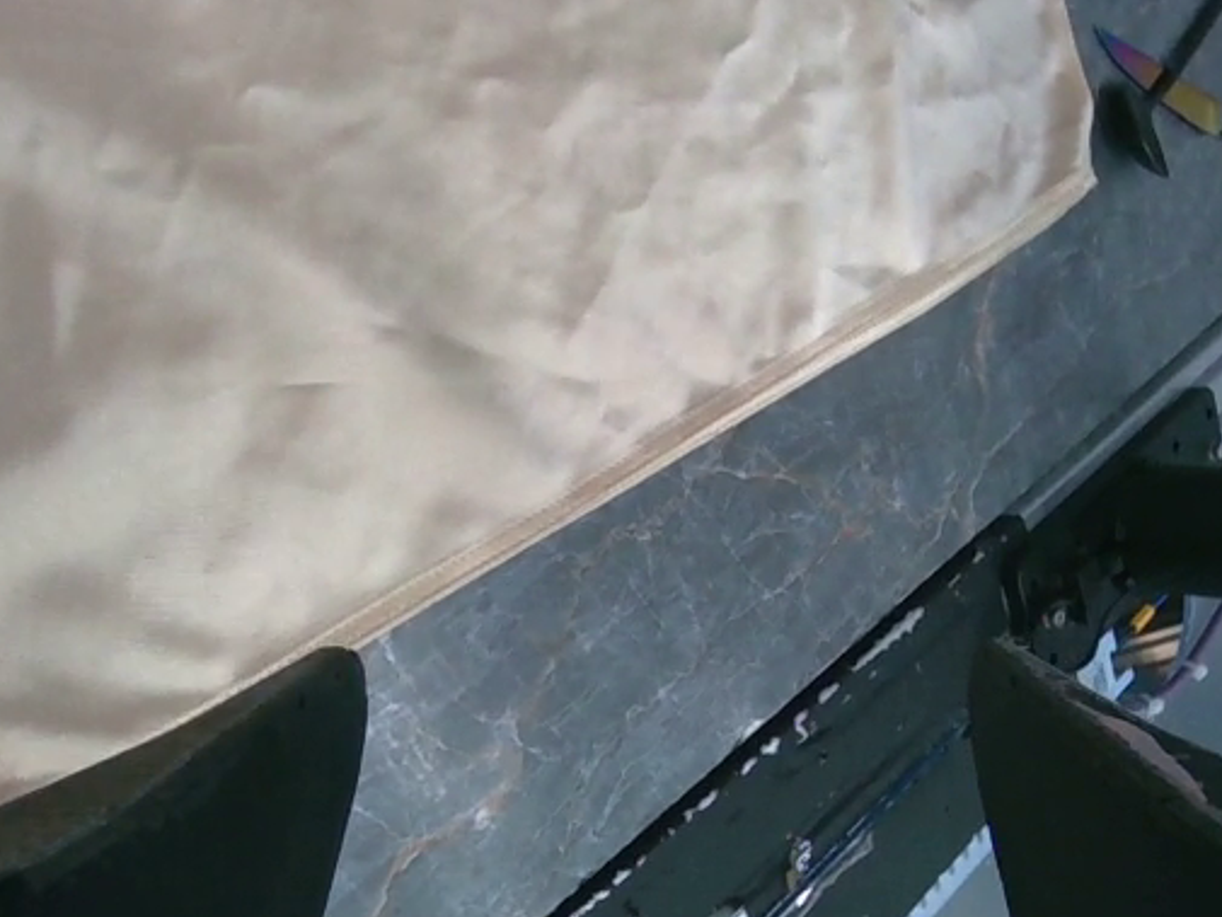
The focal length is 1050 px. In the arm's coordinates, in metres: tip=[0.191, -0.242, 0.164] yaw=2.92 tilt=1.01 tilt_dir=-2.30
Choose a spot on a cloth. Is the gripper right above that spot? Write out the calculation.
Cloth: at (206, 272)
Spot straight below the gripper: (300, 580)
Gap right in the image ≈ -0.021 m
Gap up in the image ≈ 0.076 m
Image right, in the arm's axes = (cos(yaw), sin(yaw)) = (cos(2.92), sin(2.92)) = (-0.976, 0.220)
Image up, in the arm's axes = (-sin(yaw), cos(yaw)) = (-0.220, -0.976)
Move = gap right × image right + gap up × image up = -0.021 × (-0.976, 0.220) + 0.076 × (-0.220, -0.976) = (0.004, -0.079) m
New position = tip + move = (0.191, -0.242) + (0.004, -0.079) = (0.195, -0.321) m
Length of the move = √(0.004² + (-0.079)²) = 0.079 m
Lined up (within 0.02 m)? 0.079 ≥ 0.02, so no
